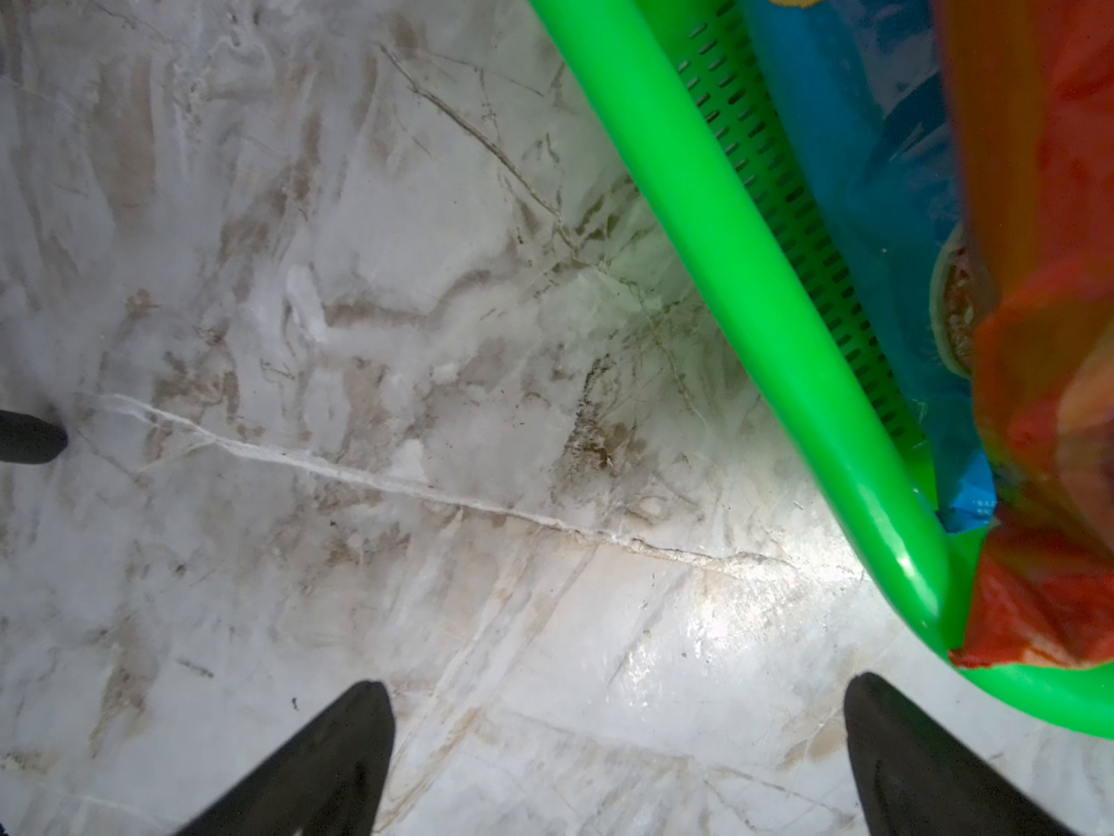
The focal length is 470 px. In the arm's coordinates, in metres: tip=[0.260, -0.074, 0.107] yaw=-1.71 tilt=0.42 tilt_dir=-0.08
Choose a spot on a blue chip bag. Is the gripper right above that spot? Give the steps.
Blue chip bag: pixel (849, 62)
Spot straight below the gripper: (624, 551)
Error right in the image: about 0.055 m
Error up in the image: about 0.132 m
Image right, in the arm's axes = (cos(yaw), sin(yaw)) = (cos(-1.71), sin(-1.71)) = (-0.139, -0.990)
Image up, in the arm's axes = (-sin(yaw), cos(yaw)) = (0.990, -0.139)
Move = error right * image right + error up * image up = 0.055 * (-0.139, -0.990) + 0.132 * (0.990, -0.139) = (0.123, -0.073) m
Goal = tip + move = (0.260, -0.074) + (0.123, -0.073) = (0.383, -0.147) m
Length of the move = sqrt(0.123^2 + (-0.073)^2) = 0.143 m
Lined up (within 0.02 m)? 0.143 >= 0.02, so no
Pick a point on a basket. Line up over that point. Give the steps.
Basket: pixel (659, 59)
Spot straight below the gripper: (624, 551)
Error right in the image: about 0.008 m
Error up in the image: about 0.114 m
Image right, in the arm's axes = (cos(yaw), sin(yaw)) = (cos(-1.71), sin(-1.71)) = (-0.139, -0.990)
Image up, in the arm's axes = (-sin(yaw), cos(yaw)) = (0.990, -0.139)
Move = error right * image right + error up * image up = 0.008 * (-0.139, -0.990) + 0.114 * (0.990, -0.139) = (0.112, -0.024) m
Goal = tip + move = (0.260, -0.074) + (0.112, -0.024) = (0.372, -0.098) m
Length of the move = sqrt(0.112^2 + (-0.024)^2) = 0.115 m
Lined up before the move (within 0.02 m)? 0.115 >= 0.02, so no
